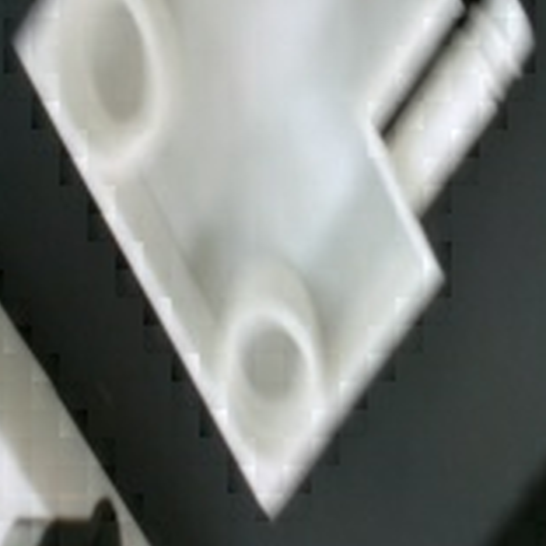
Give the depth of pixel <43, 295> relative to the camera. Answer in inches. 8.0 in
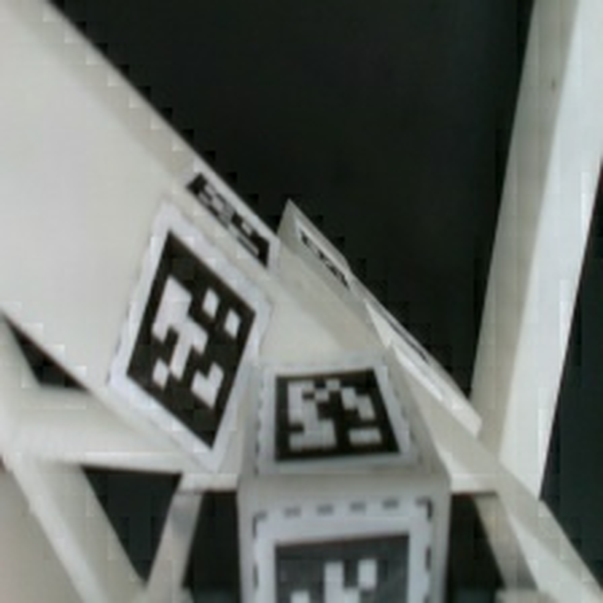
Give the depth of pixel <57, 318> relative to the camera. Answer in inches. 4.0 in
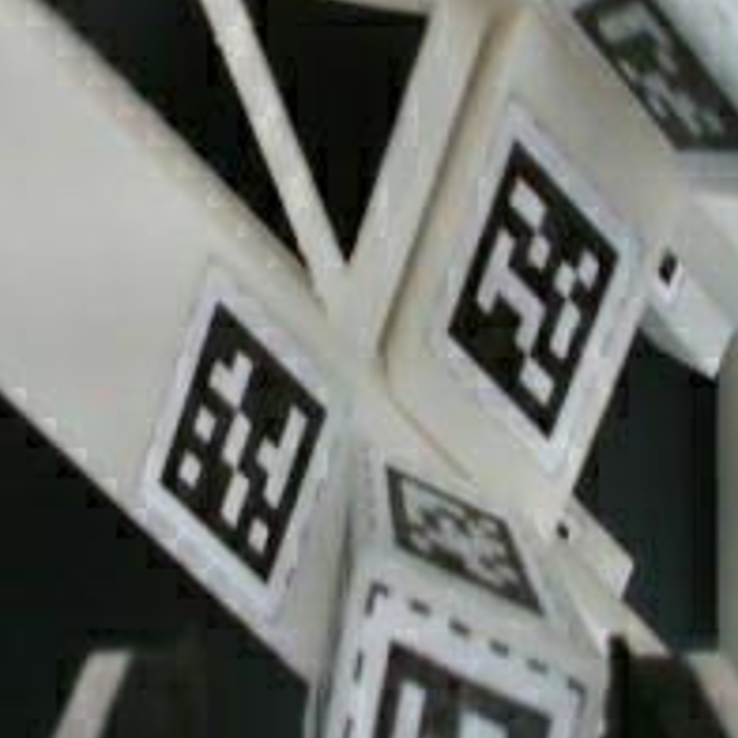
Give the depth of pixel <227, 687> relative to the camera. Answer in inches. 8.0 in
